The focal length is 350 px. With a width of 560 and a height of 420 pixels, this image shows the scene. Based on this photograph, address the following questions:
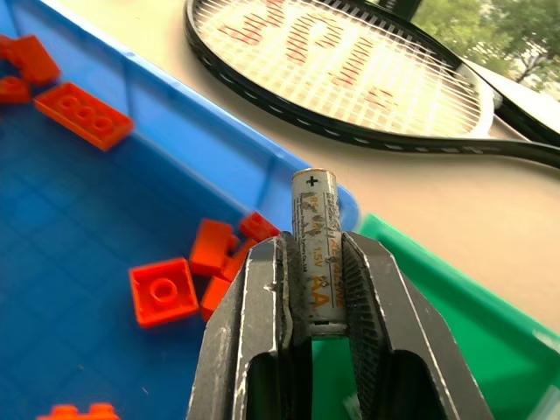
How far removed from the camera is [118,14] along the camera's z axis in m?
0.323

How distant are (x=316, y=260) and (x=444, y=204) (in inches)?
8.75

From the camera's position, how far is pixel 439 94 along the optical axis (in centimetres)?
35.3

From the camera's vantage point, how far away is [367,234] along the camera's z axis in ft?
0.518

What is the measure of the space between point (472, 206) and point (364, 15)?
0.264 metres

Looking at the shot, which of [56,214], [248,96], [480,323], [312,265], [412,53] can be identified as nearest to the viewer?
[312,265]

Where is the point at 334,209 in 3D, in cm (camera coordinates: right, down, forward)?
(1.7, 0.0, 10.1)

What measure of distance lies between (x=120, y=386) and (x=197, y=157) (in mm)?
133

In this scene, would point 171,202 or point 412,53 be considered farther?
point 412,53

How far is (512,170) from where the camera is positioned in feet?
1.045

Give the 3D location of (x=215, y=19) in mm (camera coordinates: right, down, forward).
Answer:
(-59, -187, 336)

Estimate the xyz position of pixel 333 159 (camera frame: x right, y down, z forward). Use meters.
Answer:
(0.047, -0.040, 0.277)

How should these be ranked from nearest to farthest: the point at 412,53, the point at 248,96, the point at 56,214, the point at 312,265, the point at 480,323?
the point at 312,265
the point at 480,323
the point at 56,214
the point at 248,96
the point at 412,53

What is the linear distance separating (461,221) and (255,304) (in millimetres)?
252

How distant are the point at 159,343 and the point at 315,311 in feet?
0.378

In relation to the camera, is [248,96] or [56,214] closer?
[56,214]

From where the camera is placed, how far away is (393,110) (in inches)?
12.56

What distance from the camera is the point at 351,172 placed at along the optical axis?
0.893ft

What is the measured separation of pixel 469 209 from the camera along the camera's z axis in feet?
0.910

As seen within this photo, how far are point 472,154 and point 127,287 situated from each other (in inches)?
12.17

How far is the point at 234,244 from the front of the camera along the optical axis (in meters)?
0.202

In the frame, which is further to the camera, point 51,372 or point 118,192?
point 118,192

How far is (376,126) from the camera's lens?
30.0cm
